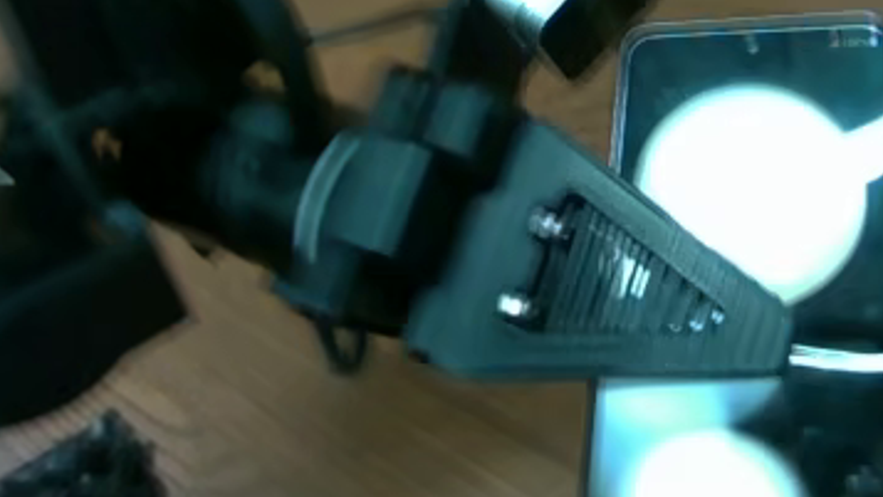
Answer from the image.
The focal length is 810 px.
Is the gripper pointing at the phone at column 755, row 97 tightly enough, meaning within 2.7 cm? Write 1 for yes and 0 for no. 0
